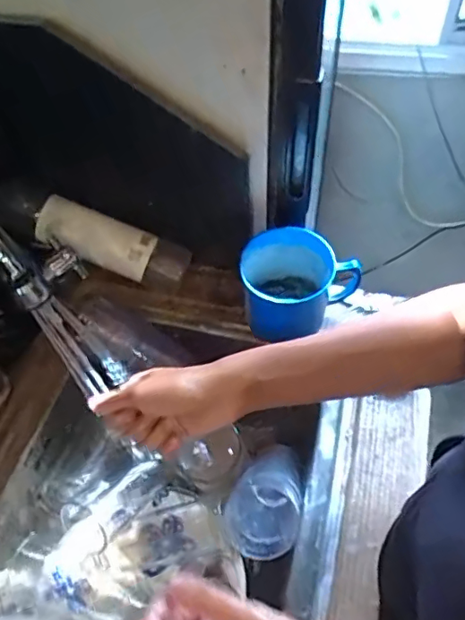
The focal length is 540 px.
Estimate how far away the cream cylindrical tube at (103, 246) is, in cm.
68.8
